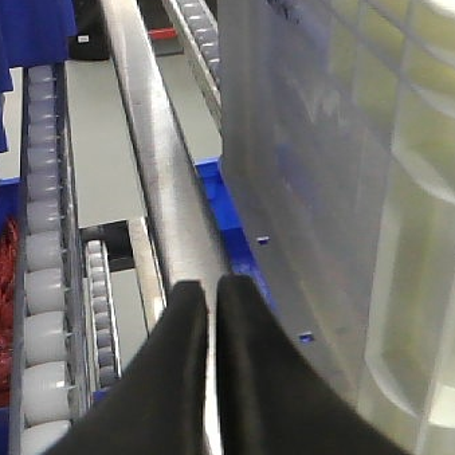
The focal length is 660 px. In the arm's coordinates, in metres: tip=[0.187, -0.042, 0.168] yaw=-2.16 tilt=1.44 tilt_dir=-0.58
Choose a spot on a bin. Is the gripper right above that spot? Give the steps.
Bin: pixel (443, 160)
Where the gripper would land: (220, 434)
Gap right in the picture ≈ 0.067 m
Gap up in the picture ≈ 0.076 m
Picture right, in the arm's axes = (cos(yaw), sin(yaw)) = (cos(-2.16), sin(-2.16)) = (-0.556, -0.831)
Picture up, in the arm's axes = (-sin(yaw), cos(yaw)) = (0.831, -0.556)
Move = gap right × picture right + gap up × picture up = 0.067 × (-0.556, -0.831) + 0.076 × (0.831, -0.556) = (0.026, -0.098) m
Target = tip + move = (0.187, -0.042) + (0.026, -0.098) = (0.213, -0.140) m
Length of the move = √(0.026² + (-0.098)²) = 0.101 m
Lined up (within 0.02 m)? 0.101 ≥ 0.02, so no
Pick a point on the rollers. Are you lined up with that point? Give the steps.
Rollers: pixel (47, 308)
Where the gripper would land: (220, 434)
Gap right in the picture ≈ -0.103 m
Gap up in the picture ≈ 0.205 m
Picture right, in the arm's axes = (cos(yaw), sin(yaw)) = (cos(-2.16), sin(-2.16)) = (-0.556, -0.831)
Picture up, in the arm's axes = (-sin(yaw), cos(yaw)) = (0.831, -0.556)
Move = gap right × picture right + gap up × picture up = -0.103 × (-0.556, -0.831) + 0.205 × (0.831, -0.556) = (0.228, -0.028) m
Target = tip + move = (0.187, -0.042) + (0.228, -0.028) = (0.415, -0.070) m
Length of the move = √(0.228² + (-0.028)²) = 0.230 m
Lined up (within 0.02 m)? 0.230 ≥ 0.02, so no
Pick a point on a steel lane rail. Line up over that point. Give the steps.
Steel lane rail: pixel (152, 133)
Where the gripper would land: (220, 434)
Gap right in the picture ≈ -0.044 m
Gap up in the picture ≈ 0.320 m
Picture right, in the arm's axes = (cos(yaw), sin(yaw)) = (cos(-2.16), sin(-2.16)) = (-0.556, -0.831)
Picture up, in the arm's axes = (-sin(yaw), cos(yaw)) = (0.831, -0.556)
Move = gap right × picture right + gap up × picture up = -0.044 × (-0.556, -0.831) + 0.320 × (0.831, -0.556) = (0.290, -0.141) m
Target = tip + move = (0.187, -0.042) + (0.290, -0.141) = (0.477, -0.183) m
Length of the move = √(0.290² + (-0.141)²) = 0.322 m
Lined up already (within 0.02 m)? 0.322 ≥ 0.02, so no
